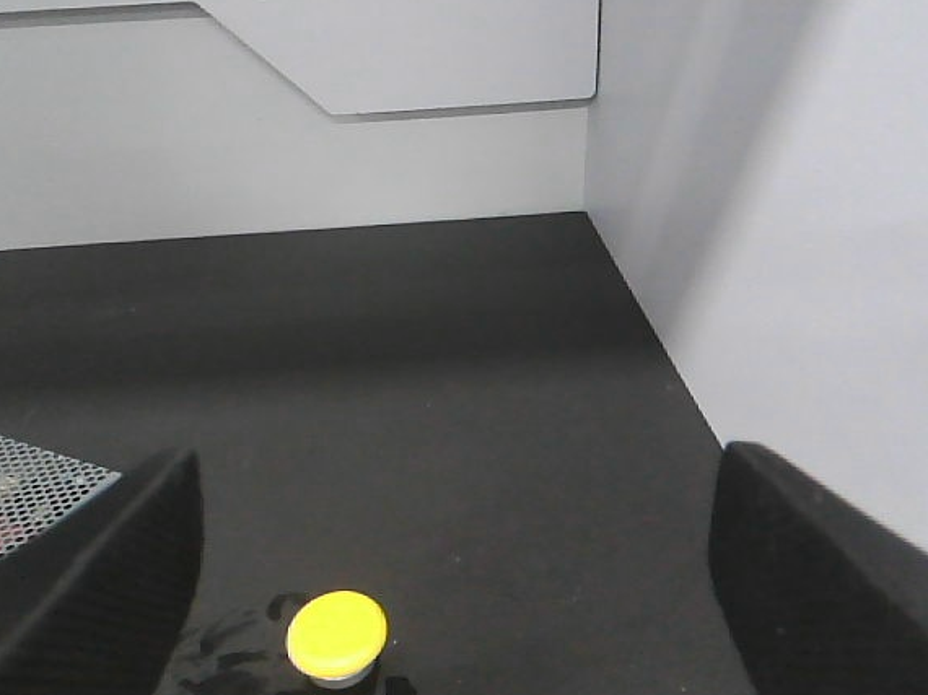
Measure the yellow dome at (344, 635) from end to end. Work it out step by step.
True span ≈ 3.9 cm
Endpoints: (287, 635), (386, 635)
Apparent span = 386 − 287 = 99 px
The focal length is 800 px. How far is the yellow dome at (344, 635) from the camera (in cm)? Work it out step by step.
Depth = focal length × true span / apparent span = 800 × 3.9 / 99 = 31.5 cm
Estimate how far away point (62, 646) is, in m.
0.079
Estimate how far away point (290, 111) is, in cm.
80.1
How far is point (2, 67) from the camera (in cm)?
76.2
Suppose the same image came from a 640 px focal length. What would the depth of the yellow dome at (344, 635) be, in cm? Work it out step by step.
Depth = focal length × true span / apparent span = 640 × 3.9 / 99 = 25.2 cm
